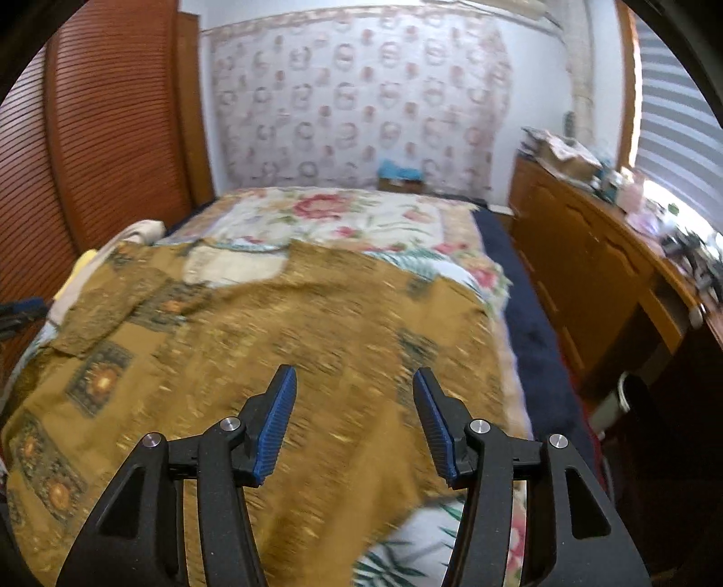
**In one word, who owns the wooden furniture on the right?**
Unknown

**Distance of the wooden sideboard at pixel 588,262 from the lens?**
91.8 cm.

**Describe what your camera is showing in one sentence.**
My two gripper fingers are in front of a bed covered with a mustard-brown patterned cloth over floral bedding, with a patterned curtain behind it and wooden furniture on both sides.

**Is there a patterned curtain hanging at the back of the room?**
Yes, there is.

